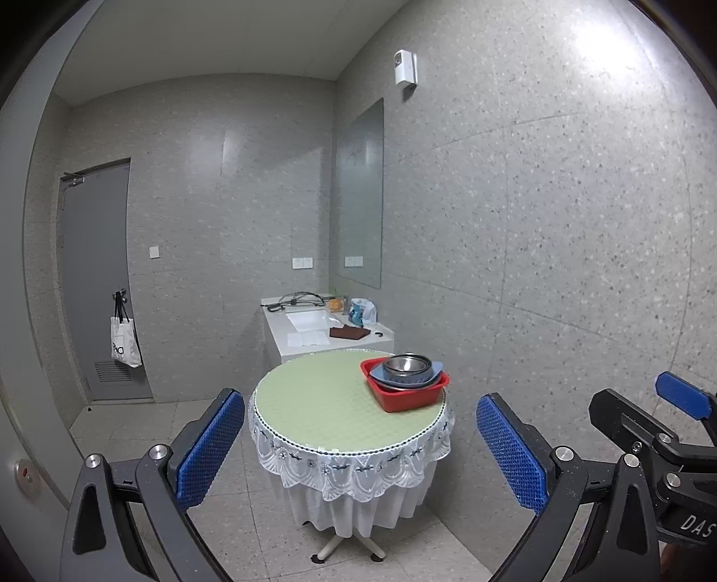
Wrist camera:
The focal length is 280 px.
Q: Say how much deeper the point at (x=170, y=376) sits than the hanging white bag located at (x=124, y=343). (Unit: feet)
A: 1.1
Q: Which object lies further away from the lens, the point at (x=338, y=129) or the green cloth located at (x=323, y=403)?
A: point at (x=338, y=129)
Q: Estimate the camera's range to the brown cloth located at (x=348, y=333). (Unit: feet)
A: 5.1
Q: What is the true 3D distance from the point at (x=216, y=318) to the point at (x=202, y=228) in feet?
A: 2.4
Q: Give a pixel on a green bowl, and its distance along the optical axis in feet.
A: not in the image
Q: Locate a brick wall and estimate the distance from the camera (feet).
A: not found
Q: red tub visible?
A: yes
